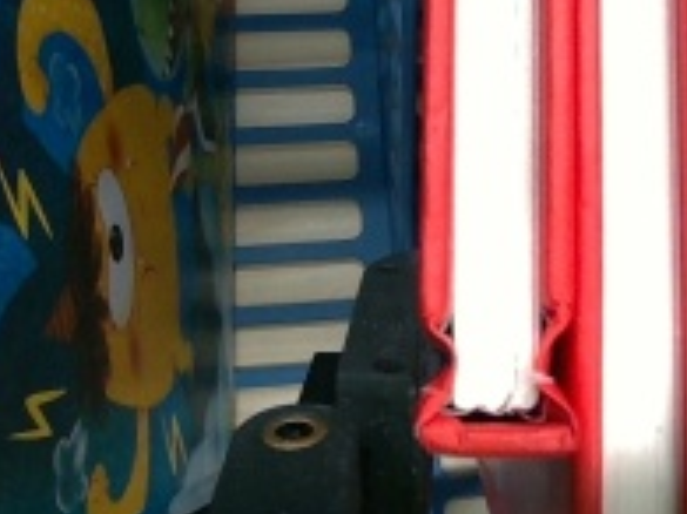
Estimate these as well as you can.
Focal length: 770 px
Of the point at x=445, y=96 and the point at x=160, y=65, the shallower in depth is the point at x=445, y=96.
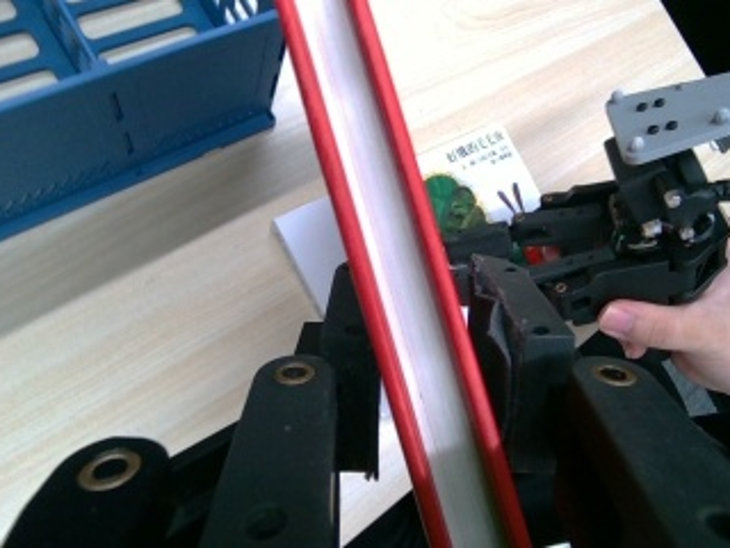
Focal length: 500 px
Of the point at x=623, y=218 and the point at x=459, y=266, the shallower in depth is the point at x=623, y=218.
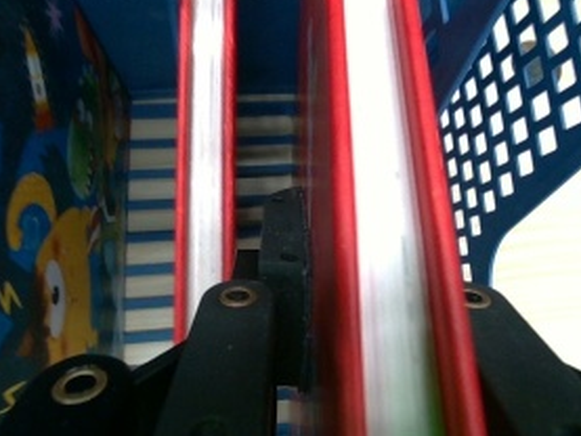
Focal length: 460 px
Of the point at x=579, y=164 and the point at x=504, y=271, the shallower in depth is the point at x=579, y=164.
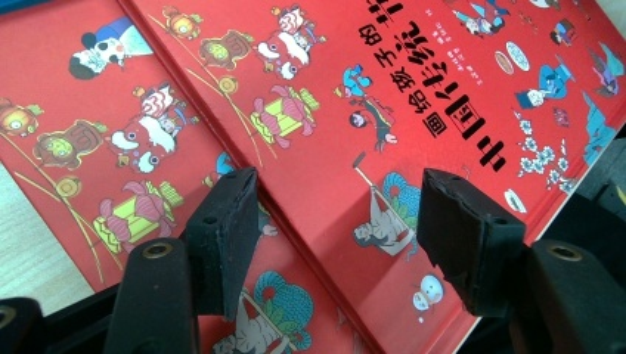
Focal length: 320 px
Of the point at x=355, y=102 and the point at x=518, y=177, the shallower in depth is the point at x=355, y=102.
